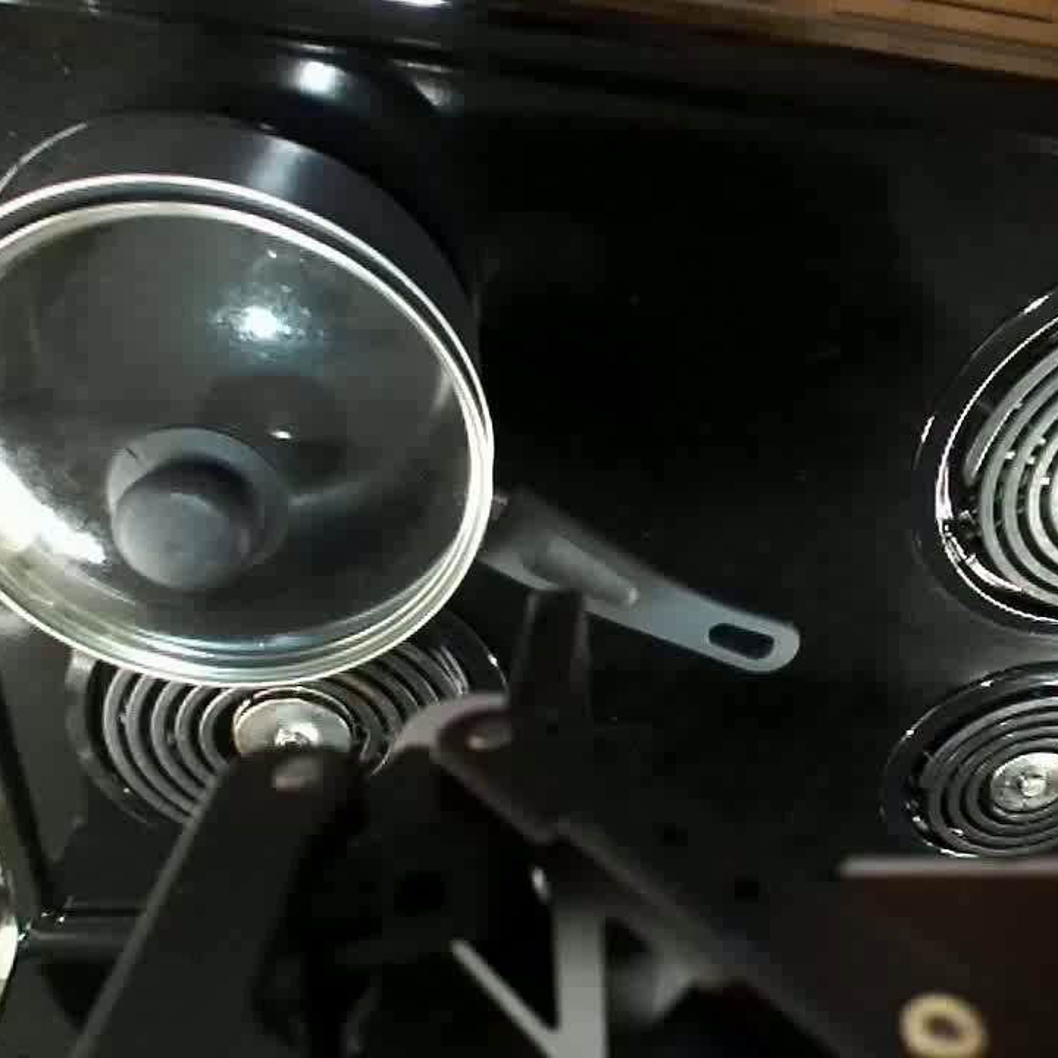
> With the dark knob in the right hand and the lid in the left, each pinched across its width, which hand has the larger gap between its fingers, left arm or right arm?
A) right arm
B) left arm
B)
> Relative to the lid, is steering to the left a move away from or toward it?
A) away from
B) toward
B)
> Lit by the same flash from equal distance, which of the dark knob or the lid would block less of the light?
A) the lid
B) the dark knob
B)
